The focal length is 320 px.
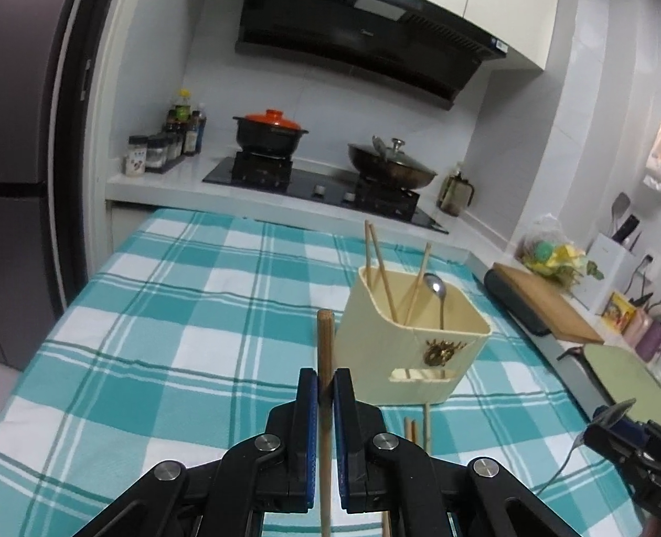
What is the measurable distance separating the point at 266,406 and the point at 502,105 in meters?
1.394

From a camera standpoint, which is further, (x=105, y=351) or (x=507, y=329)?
(x=507, y=329)

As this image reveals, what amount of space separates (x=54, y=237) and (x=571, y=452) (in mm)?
1195

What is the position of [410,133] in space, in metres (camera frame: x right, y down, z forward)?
(0.345, -0.588, 1.290)

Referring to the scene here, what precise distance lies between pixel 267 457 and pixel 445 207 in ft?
4.656

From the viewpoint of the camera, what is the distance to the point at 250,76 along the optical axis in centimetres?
109.0

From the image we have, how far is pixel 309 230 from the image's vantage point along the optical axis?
0.807 m

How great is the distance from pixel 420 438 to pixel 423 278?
0.213 metres

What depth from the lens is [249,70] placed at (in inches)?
42.43

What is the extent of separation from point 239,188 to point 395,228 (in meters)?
0.433

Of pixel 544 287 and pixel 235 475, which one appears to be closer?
pixel 235 475

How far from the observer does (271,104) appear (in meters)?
1.159

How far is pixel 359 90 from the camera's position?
1.181 metres

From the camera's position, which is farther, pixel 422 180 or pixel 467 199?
pixel 467 199

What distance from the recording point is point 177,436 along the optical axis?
25.7cm

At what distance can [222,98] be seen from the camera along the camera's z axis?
111.2 centimetres

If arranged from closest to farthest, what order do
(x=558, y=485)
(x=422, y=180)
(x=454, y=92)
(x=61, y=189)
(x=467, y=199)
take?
(x=558, y=485) → (x=61, y=189) → (x=422, y=180) → (x=454, y=92) → (x=467, y=199)

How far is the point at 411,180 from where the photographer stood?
39.33 inches

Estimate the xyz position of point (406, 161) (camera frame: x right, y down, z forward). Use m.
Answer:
(0.243, -0.342, 0.977)

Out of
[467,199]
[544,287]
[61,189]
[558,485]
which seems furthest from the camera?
[467,199]

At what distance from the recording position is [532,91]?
0.917 meters

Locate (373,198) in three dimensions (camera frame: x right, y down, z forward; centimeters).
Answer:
(14.3, -23.5, 106.4)

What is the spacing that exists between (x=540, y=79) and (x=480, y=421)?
119.8cm
